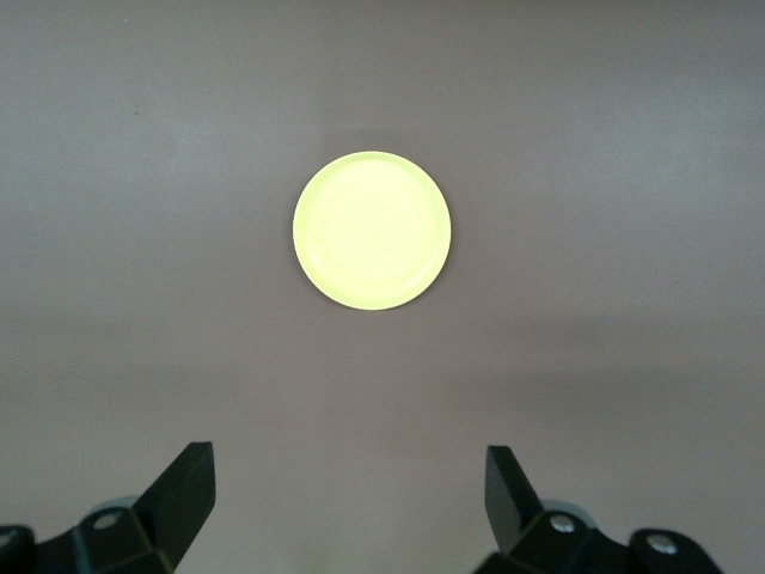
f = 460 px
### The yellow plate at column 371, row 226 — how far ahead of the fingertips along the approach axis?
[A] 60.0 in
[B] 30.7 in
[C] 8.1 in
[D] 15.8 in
D

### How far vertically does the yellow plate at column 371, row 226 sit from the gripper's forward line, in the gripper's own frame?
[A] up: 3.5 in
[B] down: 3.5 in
A

